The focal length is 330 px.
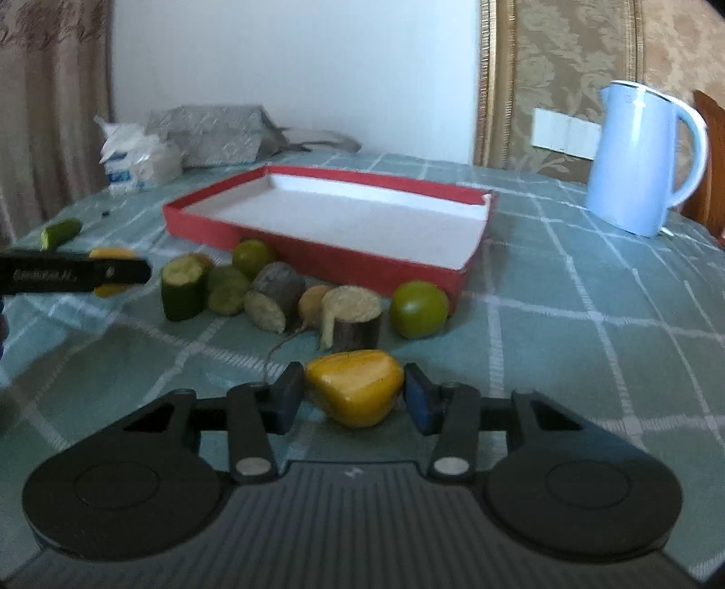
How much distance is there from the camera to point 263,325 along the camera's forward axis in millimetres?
209

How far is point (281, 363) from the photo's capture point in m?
0.19

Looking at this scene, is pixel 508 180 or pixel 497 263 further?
pixel 508 180

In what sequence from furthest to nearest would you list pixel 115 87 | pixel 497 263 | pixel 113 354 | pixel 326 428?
1. pixel 115 87
2. pixel 497 263
3. pixel 113 354
4. pixel 326 428

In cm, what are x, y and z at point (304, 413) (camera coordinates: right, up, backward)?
(-2.3, -6.2, -15.8)

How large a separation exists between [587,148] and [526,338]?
26.71 inches

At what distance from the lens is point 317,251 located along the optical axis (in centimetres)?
24.4

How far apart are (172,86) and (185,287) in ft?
3.38

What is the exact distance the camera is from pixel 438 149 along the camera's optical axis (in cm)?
78.5

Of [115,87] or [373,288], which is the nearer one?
[373,288]

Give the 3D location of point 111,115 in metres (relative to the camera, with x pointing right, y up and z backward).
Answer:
(-0.934, 0.668, -0.935)

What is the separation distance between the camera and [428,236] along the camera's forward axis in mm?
324

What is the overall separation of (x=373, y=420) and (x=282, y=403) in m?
0.05

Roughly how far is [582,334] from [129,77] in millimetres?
1410

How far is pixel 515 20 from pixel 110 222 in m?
0.86

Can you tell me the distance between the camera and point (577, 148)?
603mm

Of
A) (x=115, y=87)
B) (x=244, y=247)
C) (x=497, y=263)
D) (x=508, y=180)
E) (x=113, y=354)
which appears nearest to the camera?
(x=113, y=354)

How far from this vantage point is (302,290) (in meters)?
0.21

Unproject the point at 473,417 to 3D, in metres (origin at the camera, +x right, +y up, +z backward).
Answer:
(0.030, -0.032, -0.075)

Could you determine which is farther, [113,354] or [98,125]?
[98,125]

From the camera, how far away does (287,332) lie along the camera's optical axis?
20.9cm

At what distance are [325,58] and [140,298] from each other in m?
0.78

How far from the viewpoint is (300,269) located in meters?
0.26
